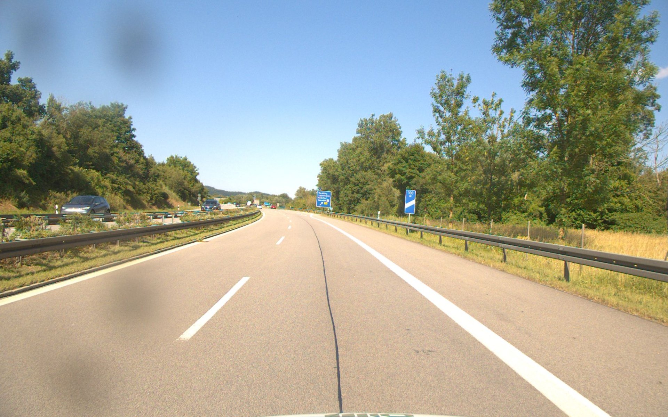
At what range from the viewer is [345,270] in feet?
44.8

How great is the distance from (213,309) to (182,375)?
3258 mm

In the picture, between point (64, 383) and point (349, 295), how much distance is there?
5.58 m

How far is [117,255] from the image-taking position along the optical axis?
15.6 meters

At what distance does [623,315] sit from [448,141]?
39.2m

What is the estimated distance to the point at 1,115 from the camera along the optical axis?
50.0 metres

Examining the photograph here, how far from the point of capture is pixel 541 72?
26.4 meters

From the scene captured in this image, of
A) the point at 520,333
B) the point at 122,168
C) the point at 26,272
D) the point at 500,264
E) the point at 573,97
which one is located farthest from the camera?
the point at 122,168

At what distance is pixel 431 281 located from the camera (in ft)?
38.3

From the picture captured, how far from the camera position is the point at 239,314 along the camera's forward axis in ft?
26.5

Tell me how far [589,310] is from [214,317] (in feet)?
18.0

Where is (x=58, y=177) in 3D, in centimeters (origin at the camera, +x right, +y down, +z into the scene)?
(-2769, -263, 5540)

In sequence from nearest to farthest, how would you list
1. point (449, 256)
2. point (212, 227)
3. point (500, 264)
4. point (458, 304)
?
point (458, 304)
point (500, 264)
point (449, 256)
point (212, 227)

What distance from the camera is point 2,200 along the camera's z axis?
43.2m

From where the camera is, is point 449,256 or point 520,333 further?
point 449,256

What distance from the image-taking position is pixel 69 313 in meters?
8.16

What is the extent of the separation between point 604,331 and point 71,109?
73647mm

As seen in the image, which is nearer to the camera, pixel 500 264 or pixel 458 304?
pixel 458 304

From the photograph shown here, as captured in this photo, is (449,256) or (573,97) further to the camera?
(573,97)

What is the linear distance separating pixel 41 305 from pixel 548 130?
24181 millimetres

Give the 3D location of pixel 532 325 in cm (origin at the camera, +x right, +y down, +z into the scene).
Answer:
(254, 150, 738)

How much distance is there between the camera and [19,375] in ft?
16.7

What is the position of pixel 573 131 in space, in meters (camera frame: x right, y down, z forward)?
(10.17, -3.07, 24.43)
